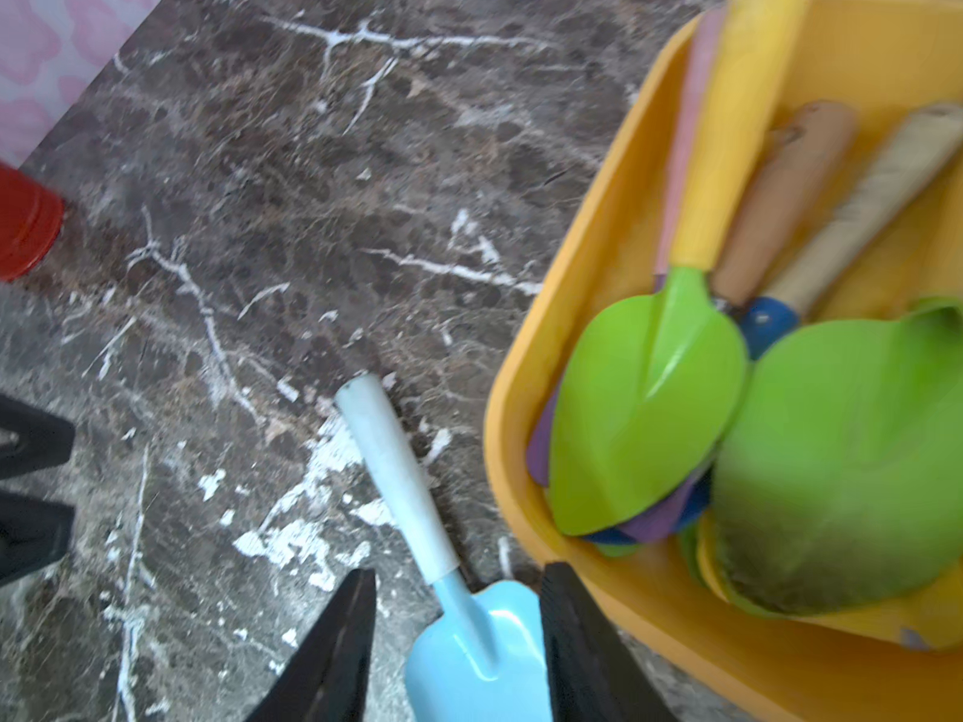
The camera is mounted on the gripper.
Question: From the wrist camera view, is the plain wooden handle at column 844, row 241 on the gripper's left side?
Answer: no

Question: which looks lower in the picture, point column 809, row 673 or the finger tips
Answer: point column 809, row 673

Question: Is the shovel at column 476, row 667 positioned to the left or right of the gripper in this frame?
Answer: right

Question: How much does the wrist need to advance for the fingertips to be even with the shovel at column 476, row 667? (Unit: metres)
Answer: ~0.040 metres

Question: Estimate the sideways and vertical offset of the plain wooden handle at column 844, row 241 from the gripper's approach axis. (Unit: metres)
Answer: 0.155 metres to the right / 0.055 metres up

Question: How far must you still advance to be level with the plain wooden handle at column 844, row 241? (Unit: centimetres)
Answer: ~10.3 centimetres

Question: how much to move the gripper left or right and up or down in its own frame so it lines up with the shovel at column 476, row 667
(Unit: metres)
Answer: 0.011 metres to the right / 0.103 metres down

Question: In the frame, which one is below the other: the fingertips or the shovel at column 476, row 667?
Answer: the shovel at column 476, row 667

